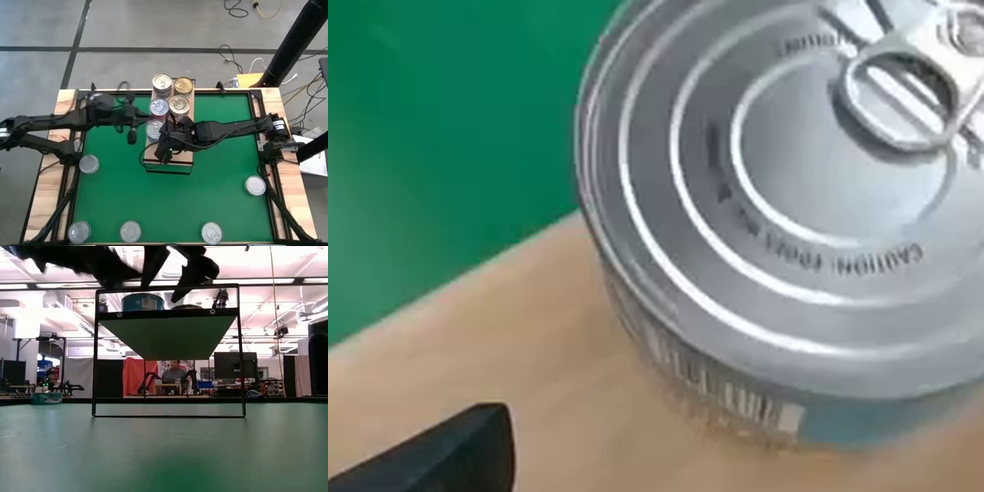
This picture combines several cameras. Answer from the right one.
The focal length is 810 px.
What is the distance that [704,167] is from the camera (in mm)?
128

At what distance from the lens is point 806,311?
0.118 metres

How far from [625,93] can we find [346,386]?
0.096 meters

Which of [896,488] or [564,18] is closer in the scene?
[896,488]

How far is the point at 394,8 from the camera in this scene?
16.07 inches

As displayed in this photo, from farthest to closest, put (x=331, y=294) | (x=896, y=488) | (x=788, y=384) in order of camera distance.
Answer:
(x=331, y=294)
(x=896, y=488)
(x=788, y=384)

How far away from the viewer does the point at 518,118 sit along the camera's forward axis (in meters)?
0.380

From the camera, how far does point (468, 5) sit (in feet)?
1.334

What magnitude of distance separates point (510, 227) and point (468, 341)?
0.583 feet

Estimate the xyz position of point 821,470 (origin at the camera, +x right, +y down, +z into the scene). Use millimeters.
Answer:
(36, 49, 168)

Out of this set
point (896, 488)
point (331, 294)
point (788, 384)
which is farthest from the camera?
point (331, 294)

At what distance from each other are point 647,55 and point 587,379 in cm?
7.6

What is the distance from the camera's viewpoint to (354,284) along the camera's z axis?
1.158ft

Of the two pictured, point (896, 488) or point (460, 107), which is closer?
point (896, 488)

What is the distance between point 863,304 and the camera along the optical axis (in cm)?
11.7

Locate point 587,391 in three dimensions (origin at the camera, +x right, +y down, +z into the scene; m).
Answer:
(-0.014, 0.032, 0.178)

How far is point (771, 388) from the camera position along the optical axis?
117 mm

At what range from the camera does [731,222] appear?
12.4cm

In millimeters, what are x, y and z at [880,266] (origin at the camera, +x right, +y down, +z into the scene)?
(34, 3, 119)

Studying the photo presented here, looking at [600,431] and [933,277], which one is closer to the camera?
[933,277]

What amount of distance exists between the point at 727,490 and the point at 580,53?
0.884 ft

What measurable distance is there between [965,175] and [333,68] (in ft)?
1.124
